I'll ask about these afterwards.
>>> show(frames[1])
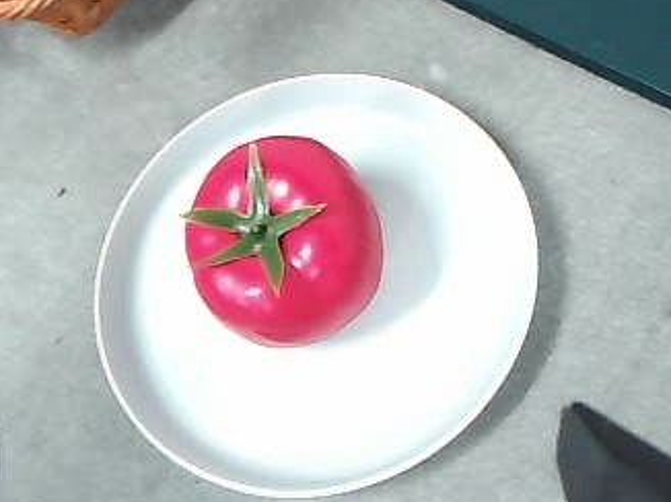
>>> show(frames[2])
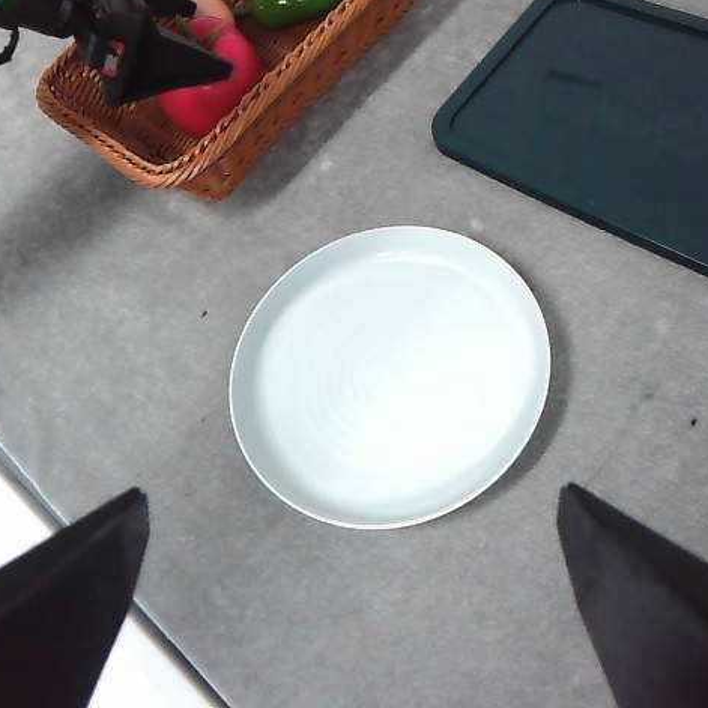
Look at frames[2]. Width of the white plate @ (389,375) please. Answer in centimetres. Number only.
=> 18.5
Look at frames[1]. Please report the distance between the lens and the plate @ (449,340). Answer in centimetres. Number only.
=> 36.4
